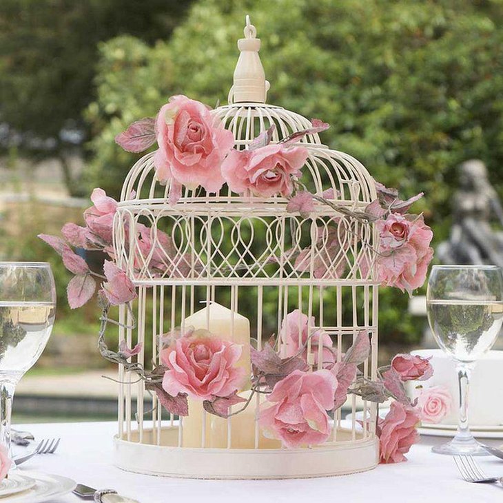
depth from camera for the fork near [40, 450]
(Unit: feet) Just the number.
Answer:
5.3
Estimate the true distance between the birdcage round base near [244, 457] and the fork near [40, 450]. (Unit: feet) Just the number.
Answer:
0.8
closer one? the birdcage round base near [244, 457] / the point at [501, 424]
Answer:
birdcage round base near [244, 457]
What depth would a depth sensor at the camera report for the white pillar candle near [216, 424] (feet)? Just the number.
Answer:
5.1
